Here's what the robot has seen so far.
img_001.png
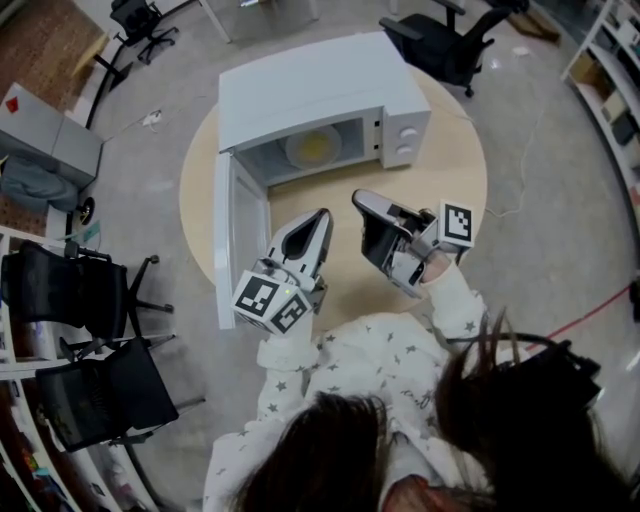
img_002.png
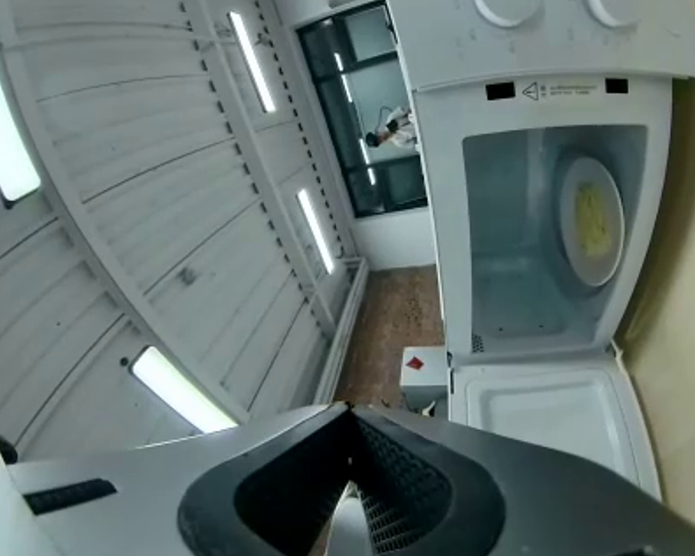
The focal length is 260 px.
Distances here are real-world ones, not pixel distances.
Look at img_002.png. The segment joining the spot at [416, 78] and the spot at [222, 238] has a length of 248.1 cm.
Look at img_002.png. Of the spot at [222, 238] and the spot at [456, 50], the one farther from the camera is the spot at [222, 238].
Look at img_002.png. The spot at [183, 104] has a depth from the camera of 186.2 cm.
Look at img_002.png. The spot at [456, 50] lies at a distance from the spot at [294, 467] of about 23.0 cm.
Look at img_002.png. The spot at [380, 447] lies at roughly 8.3 cm from the camera.
